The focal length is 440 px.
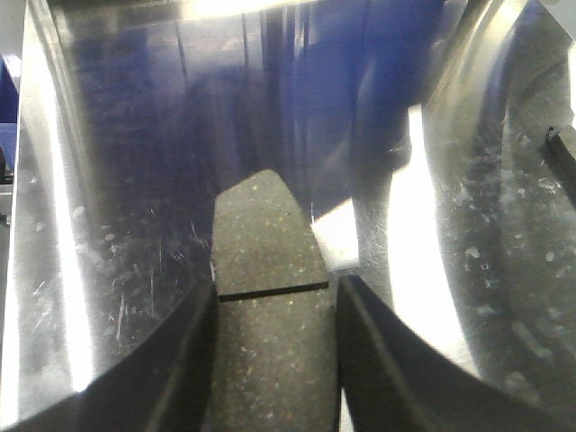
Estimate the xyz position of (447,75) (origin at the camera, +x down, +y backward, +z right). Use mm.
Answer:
(-131, -480, 181)

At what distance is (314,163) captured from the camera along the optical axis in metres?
0.384

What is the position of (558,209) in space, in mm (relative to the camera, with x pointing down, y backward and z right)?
(10, -395, 246)

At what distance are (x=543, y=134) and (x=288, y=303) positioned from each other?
42.5cm

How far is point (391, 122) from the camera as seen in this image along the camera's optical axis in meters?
0.426

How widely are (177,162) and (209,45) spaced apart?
152 mm

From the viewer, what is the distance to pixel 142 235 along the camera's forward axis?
1.085ft

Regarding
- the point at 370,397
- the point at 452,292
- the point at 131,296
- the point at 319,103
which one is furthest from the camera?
the point at 319,103

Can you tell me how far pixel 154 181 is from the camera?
1.160 ft

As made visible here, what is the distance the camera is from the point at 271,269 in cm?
13.4

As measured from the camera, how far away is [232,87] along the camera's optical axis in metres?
0.422

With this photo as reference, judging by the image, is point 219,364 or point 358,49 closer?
point 219,364

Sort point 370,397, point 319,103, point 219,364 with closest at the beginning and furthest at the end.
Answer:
1. point 370,397
2. point 219,364
3. point 319,103

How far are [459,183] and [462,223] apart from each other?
4.3 cm

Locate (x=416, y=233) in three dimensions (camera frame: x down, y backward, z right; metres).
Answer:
(0.029, -0.358, 0.110)

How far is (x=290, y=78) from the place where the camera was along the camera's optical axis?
17.36 inches

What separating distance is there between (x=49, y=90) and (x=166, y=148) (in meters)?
0.119

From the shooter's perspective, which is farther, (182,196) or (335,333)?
(182,196)

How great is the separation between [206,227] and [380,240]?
135mm

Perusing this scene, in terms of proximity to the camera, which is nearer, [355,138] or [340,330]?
[340,330]

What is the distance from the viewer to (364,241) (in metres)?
0.347

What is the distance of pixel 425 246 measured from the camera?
0.353 m

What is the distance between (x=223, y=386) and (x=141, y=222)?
0.245m
